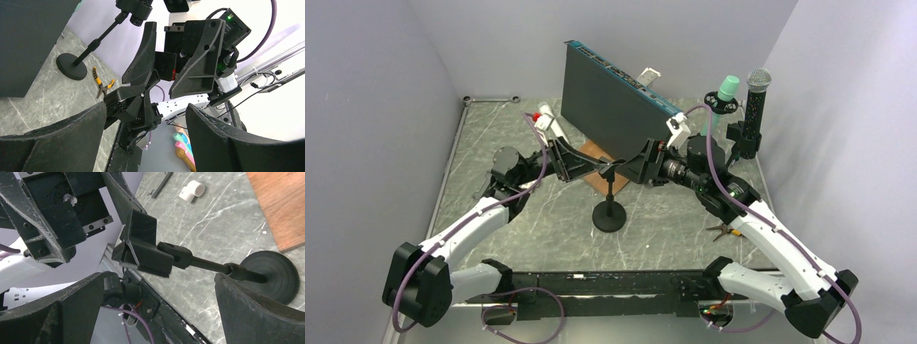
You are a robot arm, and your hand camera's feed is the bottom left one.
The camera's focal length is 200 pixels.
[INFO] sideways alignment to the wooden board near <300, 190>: Right by 24.3cm.
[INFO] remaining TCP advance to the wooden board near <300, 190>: 23.0cm.
